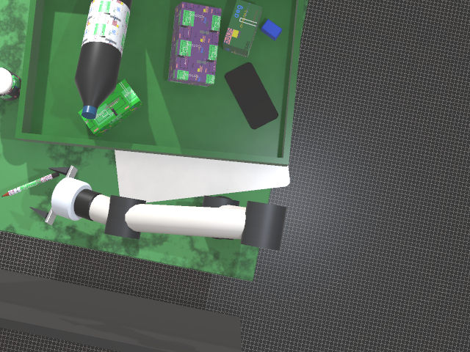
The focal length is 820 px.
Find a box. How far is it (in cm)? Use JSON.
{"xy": [242, 28], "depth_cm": 180.4}
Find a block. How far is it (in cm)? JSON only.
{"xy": [271, 29], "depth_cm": 184.7}
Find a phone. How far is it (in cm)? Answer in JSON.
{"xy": [251, 95], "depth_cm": 186.5}
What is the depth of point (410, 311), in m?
2.60
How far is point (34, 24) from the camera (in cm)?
181.4
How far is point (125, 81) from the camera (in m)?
1.80
